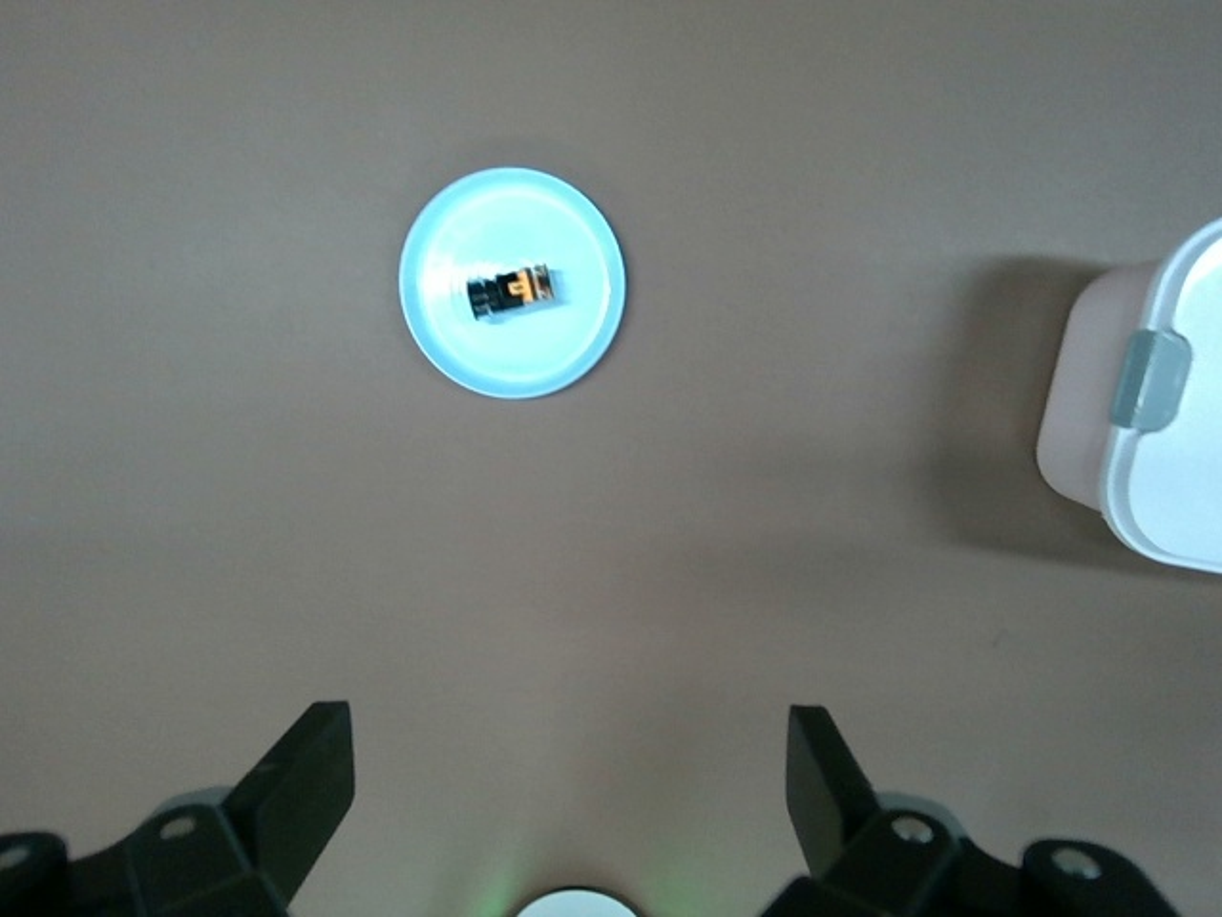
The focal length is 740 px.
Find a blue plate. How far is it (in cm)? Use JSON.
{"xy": [503, 220], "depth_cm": 61.0}
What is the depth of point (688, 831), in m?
0.71
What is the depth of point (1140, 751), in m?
0.69
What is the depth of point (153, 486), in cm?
65.7
